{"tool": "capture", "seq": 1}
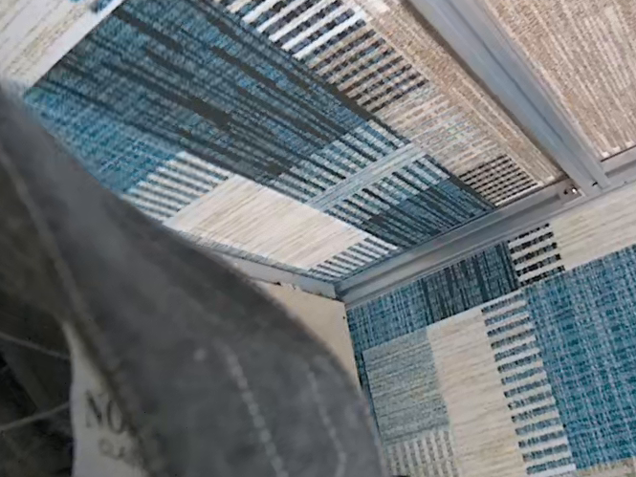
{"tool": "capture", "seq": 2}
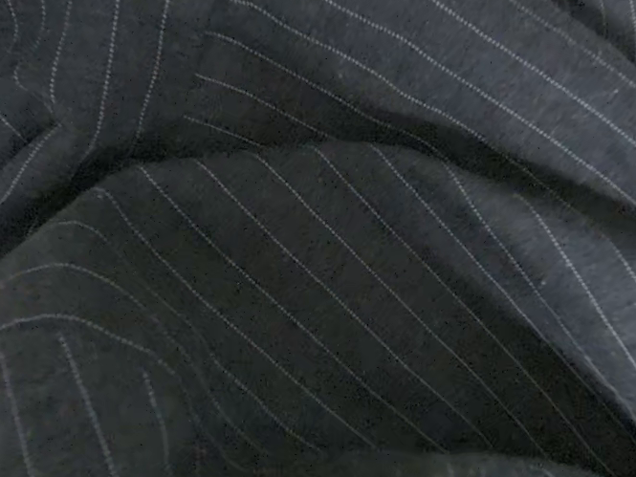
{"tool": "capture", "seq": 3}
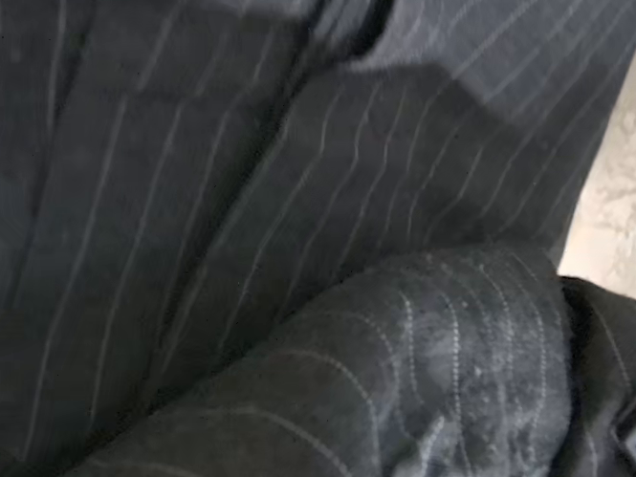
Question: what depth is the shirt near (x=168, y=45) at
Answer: about 109 millimetres

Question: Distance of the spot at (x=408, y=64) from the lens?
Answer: about 142 millimetres

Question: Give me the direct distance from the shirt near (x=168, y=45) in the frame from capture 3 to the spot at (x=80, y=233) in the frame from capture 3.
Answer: about 34 millimetres

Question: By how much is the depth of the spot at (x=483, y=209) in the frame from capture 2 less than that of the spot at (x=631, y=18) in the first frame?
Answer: 335 millimetres

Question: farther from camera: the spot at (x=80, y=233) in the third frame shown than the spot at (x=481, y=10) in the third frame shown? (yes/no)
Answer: no

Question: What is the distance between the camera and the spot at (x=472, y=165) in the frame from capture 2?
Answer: about 179 millimetres

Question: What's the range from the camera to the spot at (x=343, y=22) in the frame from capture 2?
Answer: about 166 millimetres

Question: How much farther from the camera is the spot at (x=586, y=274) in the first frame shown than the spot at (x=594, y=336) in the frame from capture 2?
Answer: 586 millimetres

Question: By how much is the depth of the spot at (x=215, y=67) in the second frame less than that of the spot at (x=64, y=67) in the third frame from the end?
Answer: 289 millimetres

